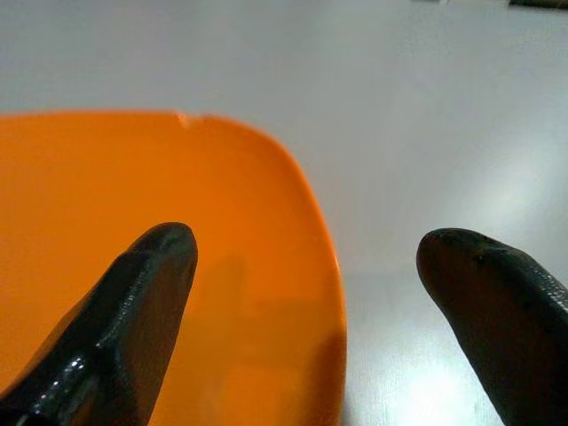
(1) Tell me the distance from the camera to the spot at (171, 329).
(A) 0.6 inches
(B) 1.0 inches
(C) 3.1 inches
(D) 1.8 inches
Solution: C
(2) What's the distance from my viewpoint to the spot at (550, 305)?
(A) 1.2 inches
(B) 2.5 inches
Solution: B
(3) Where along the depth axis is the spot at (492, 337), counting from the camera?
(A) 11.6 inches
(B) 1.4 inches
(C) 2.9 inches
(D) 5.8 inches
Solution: C
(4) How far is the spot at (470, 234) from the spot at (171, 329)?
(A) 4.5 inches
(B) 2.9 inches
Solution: B
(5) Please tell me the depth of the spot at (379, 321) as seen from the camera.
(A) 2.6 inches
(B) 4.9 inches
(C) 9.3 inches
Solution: B
